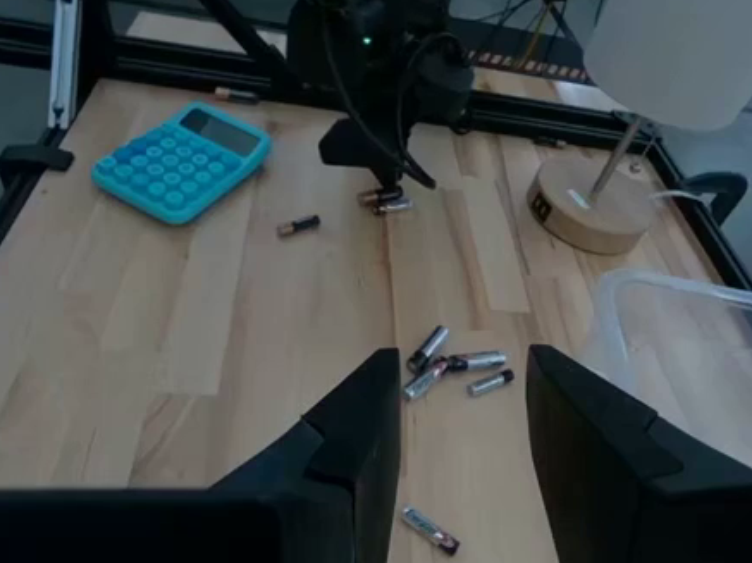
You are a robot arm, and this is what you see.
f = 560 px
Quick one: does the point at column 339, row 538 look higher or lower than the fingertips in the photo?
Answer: lower
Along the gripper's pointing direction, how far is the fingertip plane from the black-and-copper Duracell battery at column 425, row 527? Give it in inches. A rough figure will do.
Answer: 8 in
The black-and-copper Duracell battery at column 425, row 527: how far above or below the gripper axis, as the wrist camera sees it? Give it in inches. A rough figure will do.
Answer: 9 in down
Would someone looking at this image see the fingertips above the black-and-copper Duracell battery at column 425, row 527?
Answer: yes
